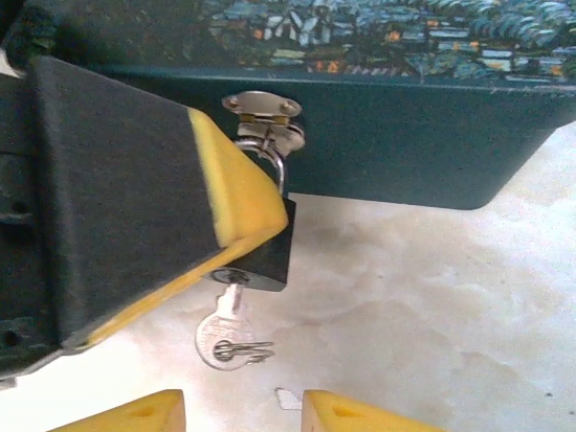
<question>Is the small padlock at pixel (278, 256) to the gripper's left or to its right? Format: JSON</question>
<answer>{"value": "right"}</answer>
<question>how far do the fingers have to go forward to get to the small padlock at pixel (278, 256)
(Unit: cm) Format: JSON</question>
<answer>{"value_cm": 4.1}</answer>
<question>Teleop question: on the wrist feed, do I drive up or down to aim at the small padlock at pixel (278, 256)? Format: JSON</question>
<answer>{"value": "up"}</answer>
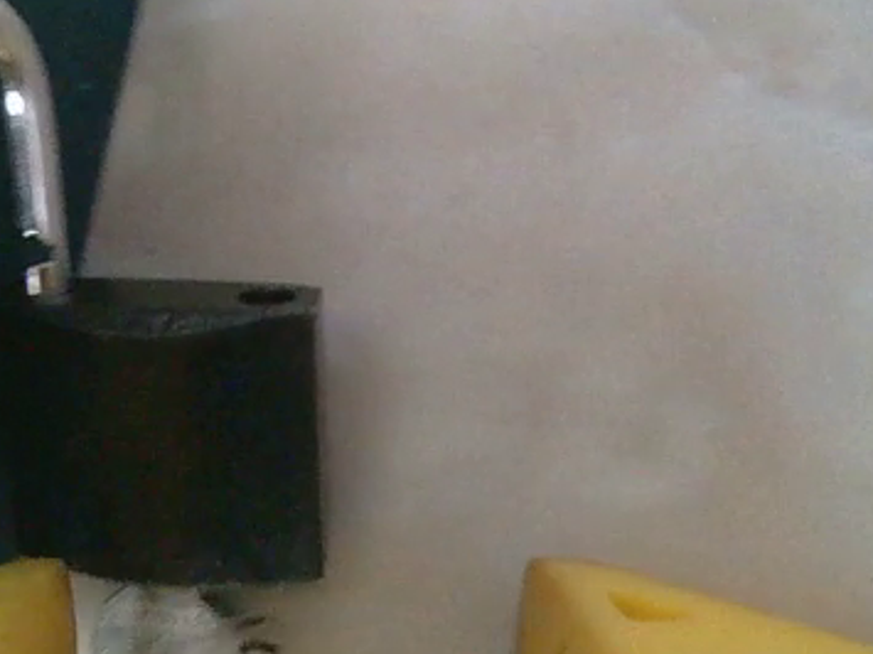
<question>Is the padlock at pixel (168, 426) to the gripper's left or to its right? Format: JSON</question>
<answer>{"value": "left"}</answer>
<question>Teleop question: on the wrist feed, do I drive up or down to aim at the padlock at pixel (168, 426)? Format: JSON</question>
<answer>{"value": "up"}</answer>
